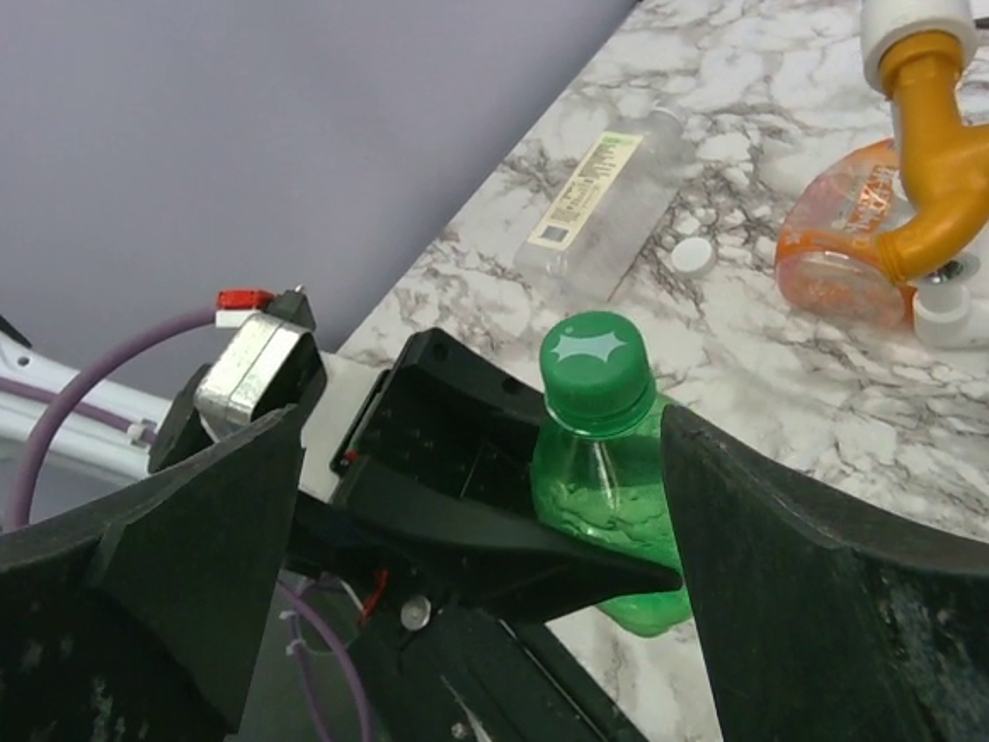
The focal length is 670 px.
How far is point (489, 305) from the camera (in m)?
0.73
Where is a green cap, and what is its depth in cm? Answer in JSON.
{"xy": [594, 366], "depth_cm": 17.7}
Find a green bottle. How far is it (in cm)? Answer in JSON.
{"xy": [598, 490], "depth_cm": 21.4}
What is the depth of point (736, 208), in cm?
63.1
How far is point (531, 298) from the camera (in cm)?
70.5
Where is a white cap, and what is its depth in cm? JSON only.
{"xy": [693, 256], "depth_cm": 61.8}
